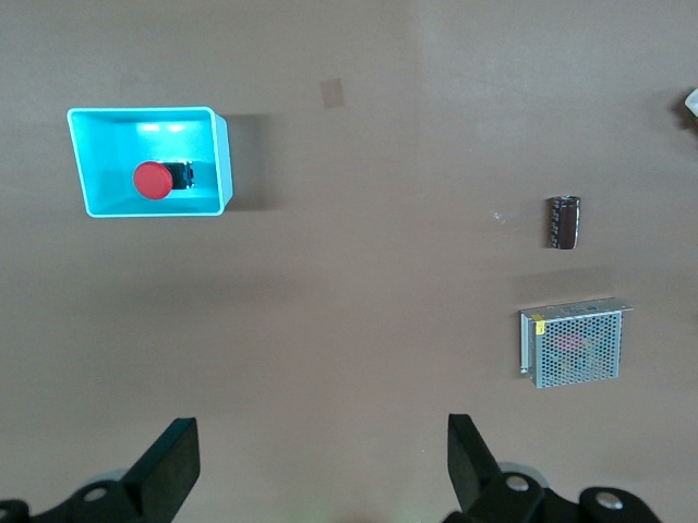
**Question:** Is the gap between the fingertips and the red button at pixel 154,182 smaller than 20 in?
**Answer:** Yep

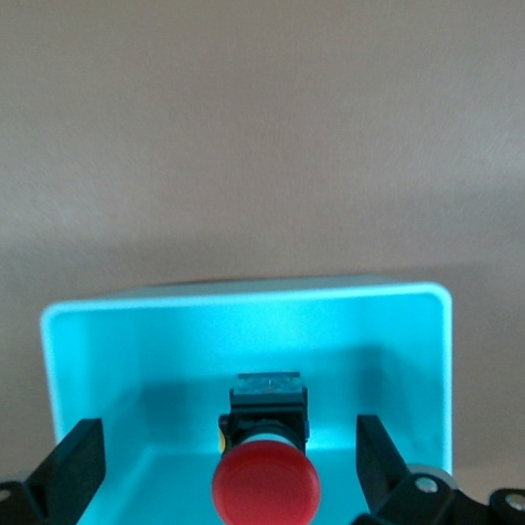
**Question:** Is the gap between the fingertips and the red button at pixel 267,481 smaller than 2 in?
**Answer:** Yep

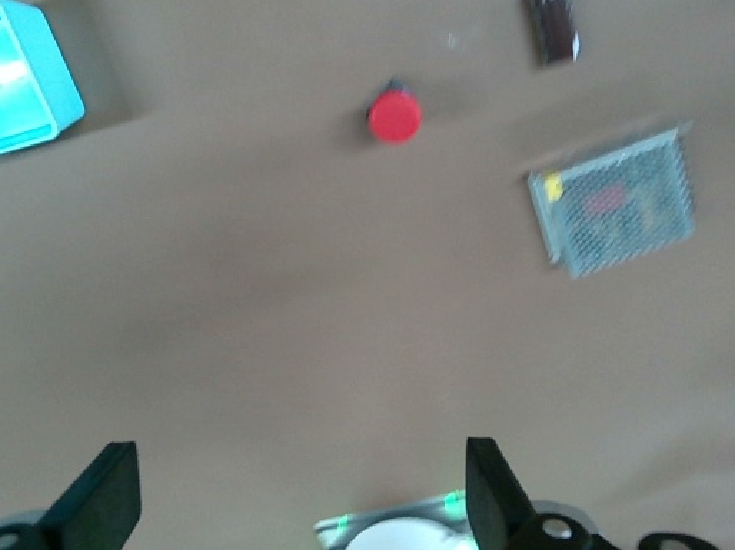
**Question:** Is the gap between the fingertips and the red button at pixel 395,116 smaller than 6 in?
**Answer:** Nope

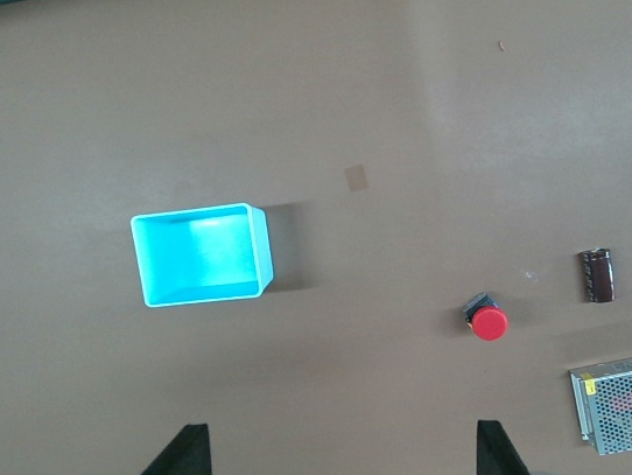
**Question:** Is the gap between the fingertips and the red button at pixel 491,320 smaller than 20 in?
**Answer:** Yep

